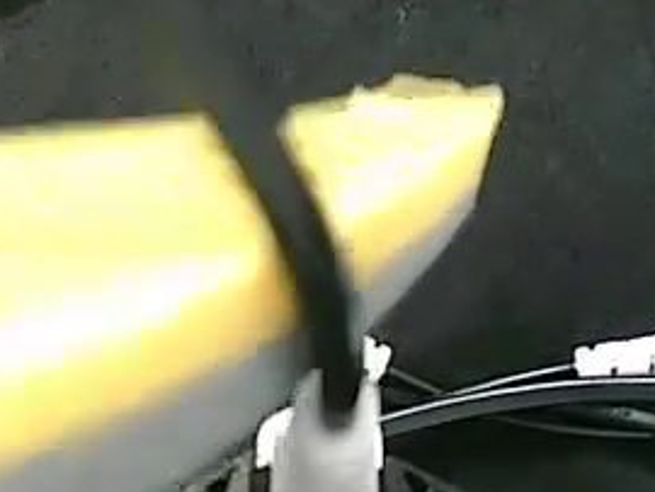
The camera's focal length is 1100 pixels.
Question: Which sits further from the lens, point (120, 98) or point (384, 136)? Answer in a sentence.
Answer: I'd go with point (120, 98).

